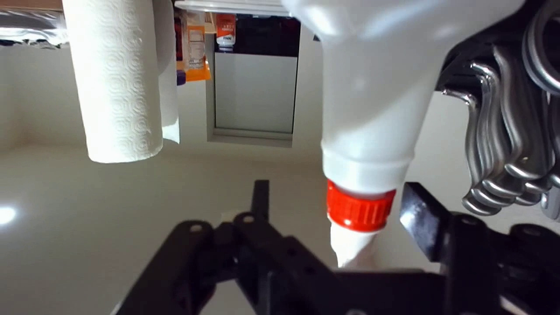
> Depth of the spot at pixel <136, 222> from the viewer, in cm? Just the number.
337.8
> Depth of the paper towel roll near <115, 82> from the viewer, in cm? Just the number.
52.8
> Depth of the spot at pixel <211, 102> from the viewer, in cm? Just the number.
462.9
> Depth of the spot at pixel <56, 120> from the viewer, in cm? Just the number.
430.3
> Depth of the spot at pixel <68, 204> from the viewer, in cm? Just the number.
349.6
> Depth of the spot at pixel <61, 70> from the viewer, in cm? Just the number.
406.1
